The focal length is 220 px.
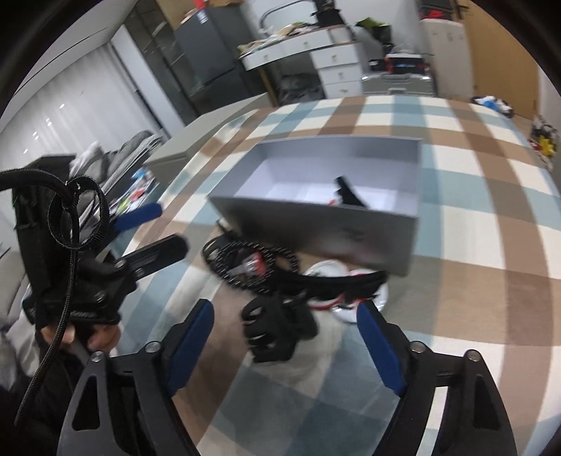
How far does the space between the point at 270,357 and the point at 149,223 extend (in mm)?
382

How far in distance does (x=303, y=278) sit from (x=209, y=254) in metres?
0.099

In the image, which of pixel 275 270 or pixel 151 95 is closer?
pixel 275 270

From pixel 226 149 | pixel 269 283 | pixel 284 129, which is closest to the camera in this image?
pixel 269 283

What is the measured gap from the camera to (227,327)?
17.5cm

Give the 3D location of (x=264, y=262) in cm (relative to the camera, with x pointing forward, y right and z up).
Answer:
(18.2, -1.9, -1.5)

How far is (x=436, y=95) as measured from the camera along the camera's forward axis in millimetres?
857

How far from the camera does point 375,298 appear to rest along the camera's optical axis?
13.8 centimetres

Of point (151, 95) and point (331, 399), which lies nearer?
point (331, 399)

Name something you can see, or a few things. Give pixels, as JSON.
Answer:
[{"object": "long black band", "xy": [336, 280]}]

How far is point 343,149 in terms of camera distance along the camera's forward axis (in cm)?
18.8

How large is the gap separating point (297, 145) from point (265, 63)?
1819 millimetres

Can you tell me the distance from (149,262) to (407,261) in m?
0.168

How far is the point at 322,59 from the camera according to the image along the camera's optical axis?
3.788ft

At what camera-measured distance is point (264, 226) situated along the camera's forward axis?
0.182 metres

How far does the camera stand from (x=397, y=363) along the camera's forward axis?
0.200ft

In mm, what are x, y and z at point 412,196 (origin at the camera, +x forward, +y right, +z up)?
(184, 124, 47)

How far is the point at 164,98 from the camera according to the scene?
202.8 cm
